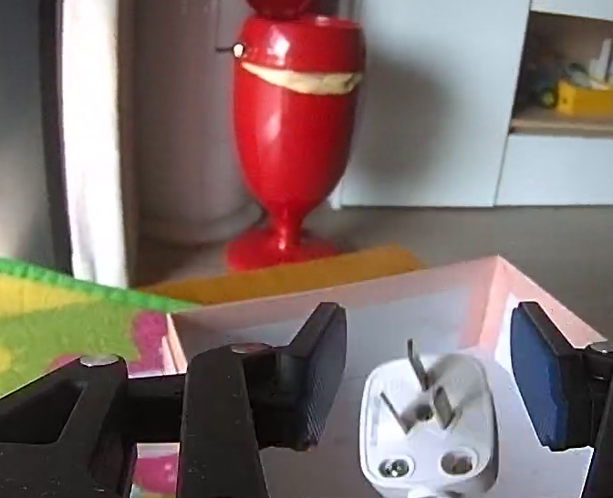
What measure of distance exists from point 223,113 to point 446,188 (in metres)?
0.684

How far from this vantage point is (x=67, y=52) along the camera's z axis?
1097 mm

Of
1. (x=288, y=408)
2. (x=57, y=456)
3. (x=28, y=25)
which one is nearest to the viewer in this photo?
(x=57, y=456)

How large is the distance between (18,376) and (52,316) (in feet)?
0.179

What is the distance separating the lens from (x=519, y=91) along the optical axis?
1833mm

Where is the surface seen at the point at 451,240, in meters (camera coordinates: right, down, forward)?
(0.365, -0.020, 1.693)

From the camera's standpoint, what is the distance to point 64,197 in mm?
1241

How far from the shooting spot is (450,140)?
1741mm

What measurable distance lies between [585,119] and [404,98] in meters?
0.585

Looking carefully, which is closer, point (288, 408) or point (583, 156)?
point (288, 408)

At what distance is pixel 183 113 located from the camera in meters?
1.415

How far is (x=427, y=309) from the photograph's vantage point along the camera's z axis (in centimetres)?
38.4

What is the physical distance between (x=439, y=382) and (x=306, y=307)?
0.710 ft

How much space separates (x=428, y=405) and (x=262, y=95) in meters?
1.118

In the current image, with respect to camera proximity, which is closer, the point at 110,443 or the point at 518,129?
the point at 110,443

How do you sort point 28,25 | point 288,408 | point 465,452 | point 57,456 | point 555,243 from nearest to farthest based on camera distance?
point 57,456 → point 288,408 → point 465,452 → point 28,25 → point 555,243

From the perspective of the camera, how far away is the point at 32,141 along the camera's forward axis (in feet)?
3.828

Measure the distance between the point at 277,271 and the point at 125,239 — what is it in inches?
33.97

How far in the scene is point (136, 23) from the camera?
4.287 ft

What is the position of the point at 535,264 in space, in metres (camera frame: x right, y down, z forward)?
(0.560, 0.047, 1.613)

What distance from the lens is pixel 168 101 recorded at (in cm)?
139.6

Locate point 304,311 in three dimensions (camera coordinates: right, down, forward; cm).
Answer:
(-0.2, 3.2, 35.0)

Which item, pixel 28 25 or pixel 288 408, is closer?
pixel 288 408
